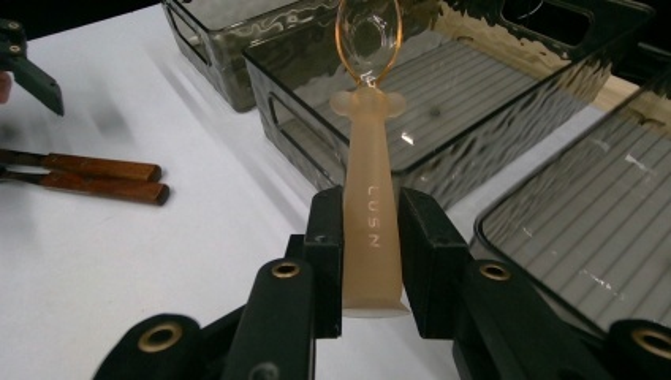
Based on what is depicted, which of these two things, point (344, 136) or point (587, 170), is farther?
point (587, 170)

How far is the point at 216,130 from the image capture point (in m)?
0.294

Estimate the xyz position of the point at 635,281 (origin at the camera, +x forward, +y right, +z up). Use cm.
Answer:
(19.6, 17.3, -5.2)

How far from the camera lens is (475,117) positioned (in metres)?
0.289

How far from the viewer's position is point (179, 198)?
249 mm

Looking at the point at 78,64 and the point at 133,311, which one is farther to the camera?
the point at 78,64

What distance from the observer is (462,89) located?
0.315 meters

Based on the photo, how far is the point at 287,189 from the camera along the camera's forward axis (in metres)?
0.249

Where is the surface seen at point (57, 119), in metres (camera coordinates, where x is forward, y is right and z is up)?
(0.315, -0.256, 0.066)

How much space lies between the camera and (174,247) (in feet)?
0.734

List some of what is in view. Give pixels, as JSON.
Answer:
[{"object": "translucent amber plastic spoon", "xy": [367, 197]}]

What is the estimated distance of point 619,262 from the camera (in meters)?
0.204

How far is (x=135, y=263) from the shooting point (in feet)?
0.714

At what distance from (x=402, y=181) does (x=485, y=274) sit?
0.092m

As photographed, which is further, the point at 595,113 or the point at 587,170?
the point at 595,113

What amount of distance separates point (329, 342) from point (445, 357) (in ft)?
0.197

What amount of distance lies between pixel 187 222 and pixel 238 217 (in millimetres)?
35

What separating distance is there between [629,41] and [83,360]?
0.407 meters
